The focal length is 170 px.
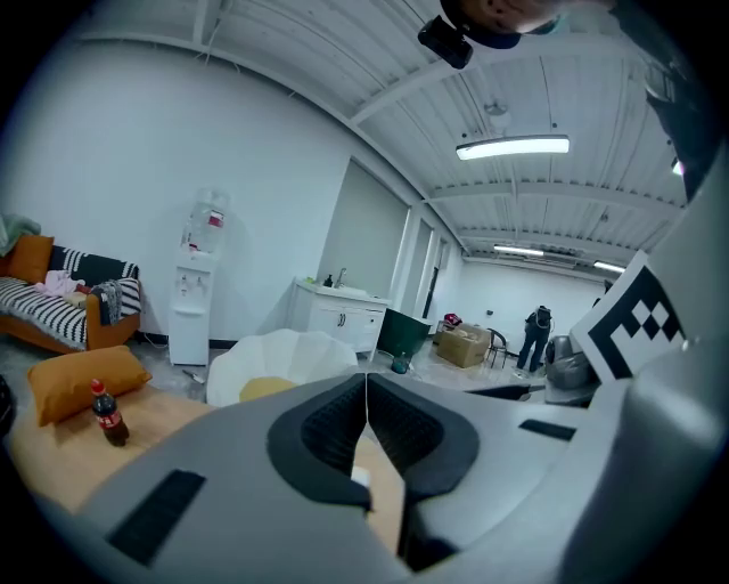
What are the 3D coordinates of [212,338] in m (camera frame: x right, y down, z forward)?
(-1.350, 0.417, 1.208)

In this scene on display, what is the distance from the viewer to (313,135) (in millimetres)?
1423

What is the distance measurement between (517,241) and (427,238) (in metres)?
1.989

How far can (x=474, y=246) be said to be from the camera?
4156mm

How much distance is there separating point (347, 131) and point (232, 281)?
2125mm

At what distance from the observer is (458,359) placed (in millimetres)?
2438

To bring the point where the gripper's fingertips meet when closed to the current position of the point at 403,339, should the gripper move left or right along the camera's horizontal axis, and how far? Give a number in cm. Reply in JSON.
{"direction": "right", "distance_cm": 49.6}

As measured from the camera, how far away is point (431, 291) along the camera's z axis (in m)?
4.078

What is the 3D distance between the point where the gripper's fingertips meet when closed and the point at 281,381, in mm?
1050

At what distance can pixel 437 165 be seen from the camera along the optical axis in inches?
81.23

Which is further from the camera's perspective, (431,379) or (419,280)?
(419,280)

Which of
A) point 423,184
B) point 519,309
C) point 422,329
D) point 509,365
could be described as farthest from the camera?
point 519,309

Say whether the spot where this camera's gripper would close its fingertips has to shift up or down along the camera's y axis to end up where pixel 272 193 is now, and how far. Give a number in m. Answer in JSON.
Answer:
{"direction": "up", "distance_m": 0.947}

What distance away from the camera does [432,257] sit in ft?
11.662

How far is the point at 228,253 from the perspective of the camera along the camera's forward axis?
3.965 ft

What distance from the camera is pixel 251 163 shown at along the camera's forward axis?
3.737 ft

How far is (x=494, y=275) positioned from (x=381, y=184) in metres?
3.886

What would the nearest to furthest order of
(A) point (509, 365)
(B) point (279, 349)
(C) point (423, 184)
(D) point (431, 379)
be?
(B) point (279, 349) → (D) point (431, 379) → (C) point (423, 184) → (A) point (509, 365)

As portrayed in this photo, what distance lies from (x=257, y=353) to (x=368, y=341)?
1.197 meters

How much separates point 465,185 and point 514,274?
300.2cm

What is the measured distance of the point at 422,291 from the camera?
11.789 feet

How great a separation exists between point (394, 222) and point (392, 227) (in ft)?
0.316

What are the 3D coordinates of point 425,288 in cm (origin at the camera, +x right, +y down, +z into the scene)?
(130.6, -6.9, 360.0)

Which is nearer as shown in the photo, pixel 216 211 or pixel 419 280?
pixel 216 211

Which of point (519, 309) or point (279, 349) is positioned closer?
point (279, 349)

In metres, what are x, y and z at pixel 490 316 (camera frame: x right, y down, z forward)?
(3.359, 0.679, 4.005)

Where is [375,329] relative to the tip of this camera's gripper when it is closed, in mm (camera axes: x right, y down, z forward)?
(110, 375, 1809)
